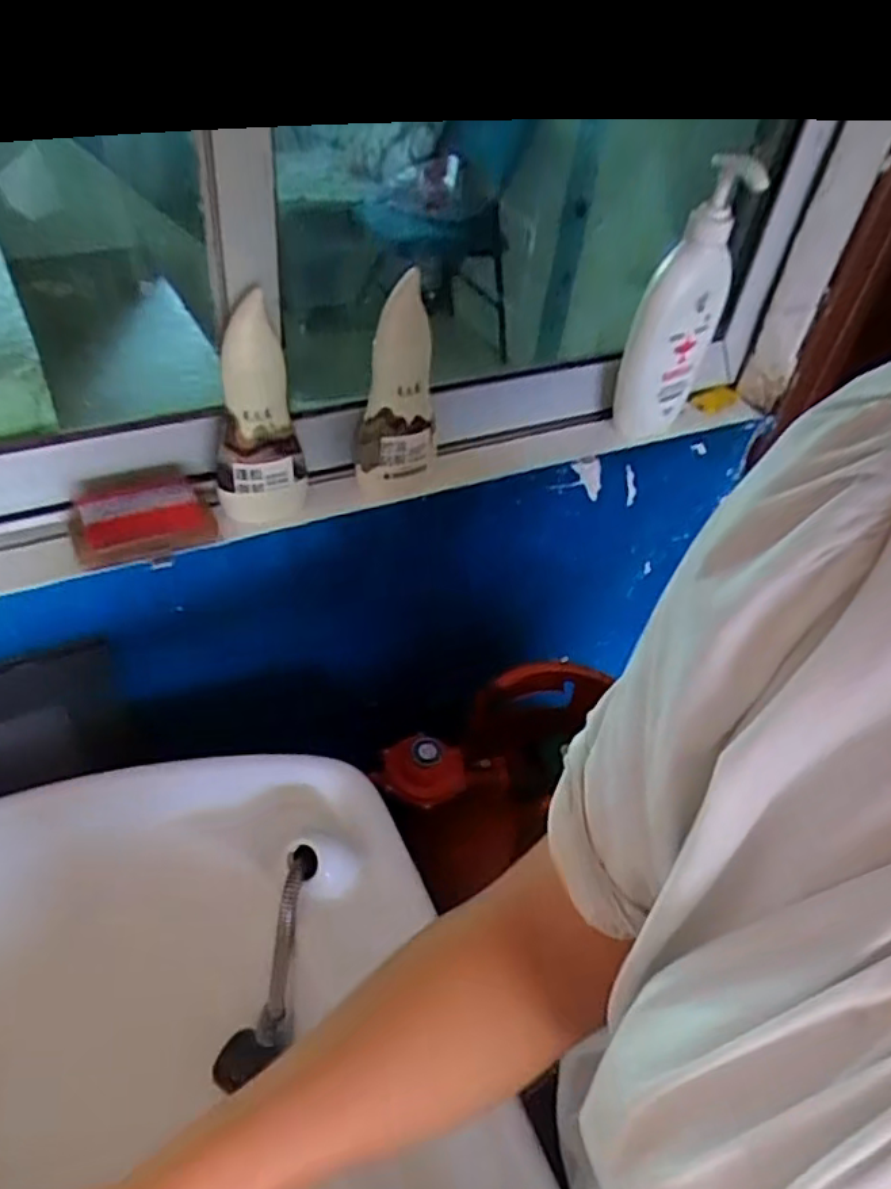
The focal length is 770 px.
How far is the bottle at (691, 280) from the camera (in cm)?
71.2
